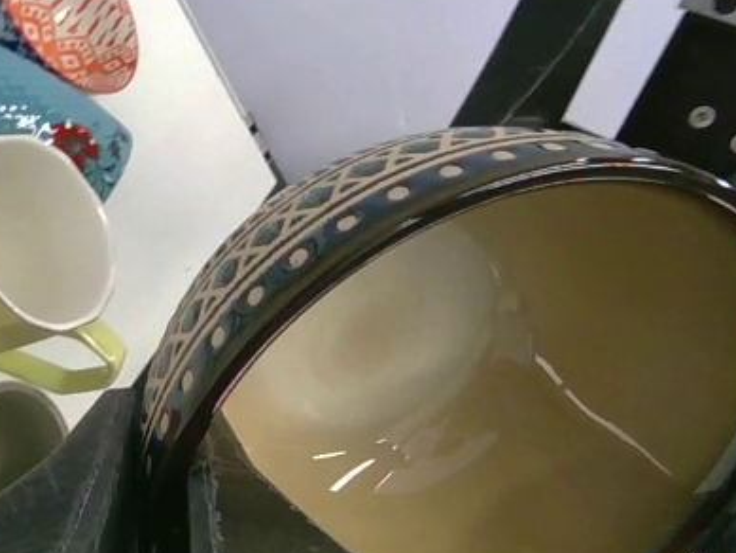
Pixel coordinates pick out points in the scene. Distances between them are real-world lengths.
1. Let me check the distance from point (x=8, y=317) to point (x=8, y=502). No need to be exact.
22 centimeters
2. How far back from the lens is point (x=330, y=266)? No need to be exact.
10 centimeters from the camera.
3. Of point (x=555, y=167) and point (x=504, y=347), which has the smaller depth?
Point (x=555, y=167) is nearer.
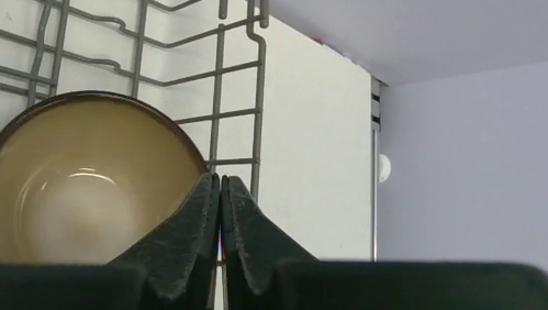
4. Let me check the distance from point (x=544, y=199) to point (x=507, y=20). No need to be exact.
21 centimeters
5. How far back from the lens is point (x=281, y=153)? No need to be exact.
45 centimeters from the camera.
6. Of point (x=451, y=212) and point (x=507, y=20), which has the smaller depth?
Point (x=507, y=20) is nearer.
